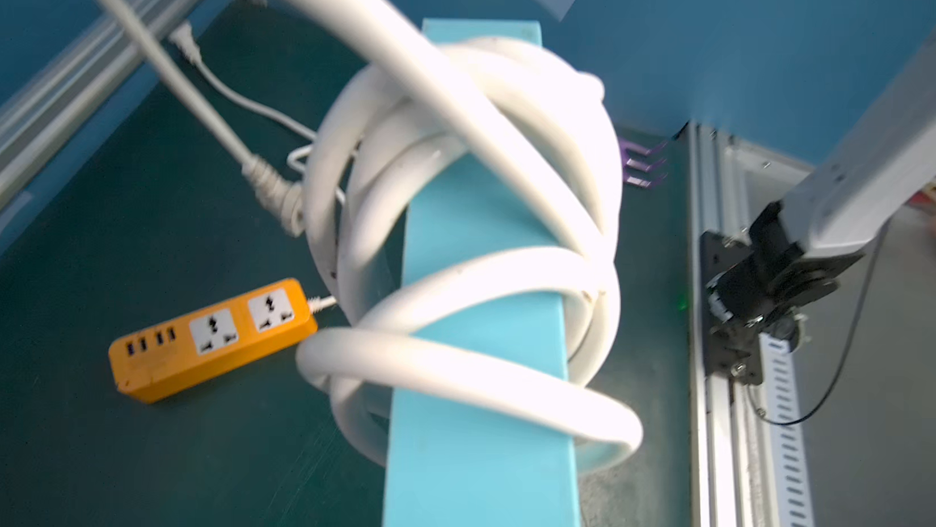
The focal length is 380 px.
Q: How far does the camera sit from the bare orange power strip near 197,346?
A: 322mm or so.
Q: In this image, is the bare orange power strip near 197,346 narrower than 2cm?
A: no
